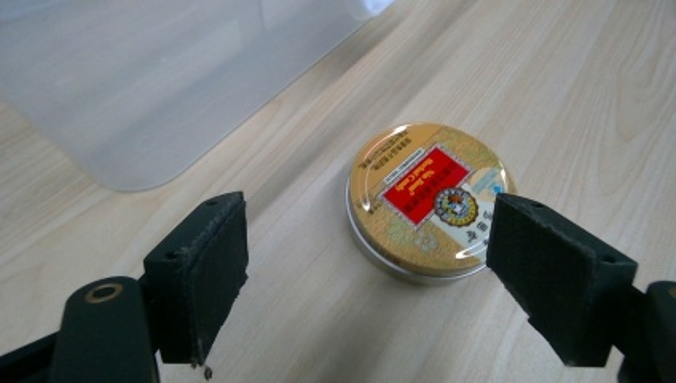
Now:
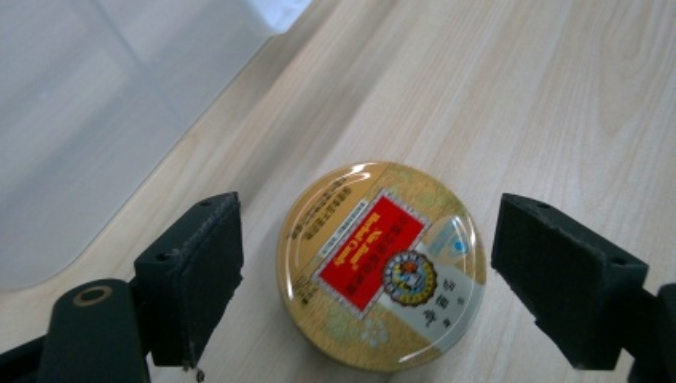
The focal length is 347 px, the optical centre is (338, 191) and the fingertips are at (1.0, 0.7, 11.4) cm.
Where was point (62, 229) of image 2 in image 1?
[168, 154]
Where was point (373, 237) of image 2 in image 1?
[427, 175]
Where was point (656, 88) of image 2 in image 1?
[666, 111]
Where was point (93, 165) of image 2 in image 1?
[196, 112]
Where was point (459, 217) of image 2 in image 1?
[498, 169]
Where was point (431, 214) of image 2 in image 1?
[475, 165]
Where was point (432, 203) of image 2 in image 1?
[476, 157]
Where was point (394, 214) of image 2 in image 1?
[445, 161]
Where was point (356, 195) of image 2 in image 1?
[415, 144]
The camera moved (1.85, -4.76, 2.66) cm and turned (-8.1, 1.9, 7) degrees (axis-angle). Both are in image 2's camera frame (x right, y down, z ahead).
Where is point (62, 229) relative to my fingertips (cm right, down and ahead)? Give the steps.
Match in image 1: (168, 154)
Lens distortion: small
With the camera's turn undone = (168, 154) rotated by (8.1, -1.9, -7) degrees = (143, 125)
Shift in y = 125 − 229 = -104 px
Pixels from centre = 125 − 191 = -66 px
Depth = (focal length × move down − pixels from centre × move ahead) ÷ shift = (347 × (-4.76) − (-66) × 2.66) ÷ (-104) = (-1651.72 − (-175.56)) ÷ (-104) = -1476.16 ÷ (-104) = 14.2 cm
Right of the camera = (x − centre x) × depth ÷ focal length = (62 − 338) × 14.2 ÷ 347 = -11.3 cm
Down from the camera = (y − centre y) × depth ÷ focal length = (229 − 191) × 14.2 ÷ 347 = 1.6 cm
From the fingertips = (right, down, depth) − fingertips = (-11.3, 1.6, 14.2) − (1.0, 0.7, 11.4) = (-12.3, 0.9, 2.8) cm
Between the fingers? no
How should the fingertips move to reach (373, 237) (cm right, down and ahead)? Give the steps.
Match in image 1: (427, 175)
Lens distortion: small
With the camera's turn undone = (427, 175) rotated by (8.1, -1.9, -7) degrees = (411, 115)
Shift in y = 115 − 237 = -122 px
Pixels from centre = 115 − 191 = -76 px
Depth = (focal length × move down − pixels from centre × move ahead) ÷ shift = (347 × (-4.76) − (-76) × 2.66) ÷ (-122) = (-1651.72 − (-202.16)) ÷ (-122) = -1449.56 ÷ (-122) = 11.9 cm
Right of the camera = (x − centre x) × depth ÷ focal length = (373 − 338) × 11.9 ÷ 347 = 1.2 cm
Down from the camera = (y − centre y) × depth ÷ focal length = (237 − 191) × 11.9 ÷ 347 = 1.6 cm
From the fingertips = (right, down, depth) − fingertips = (1.2, 1.6, 11.9) − (1.0, 0.7, 11.4) = (0.2, 0.9, 0.5) cm
Between the fingers? yes
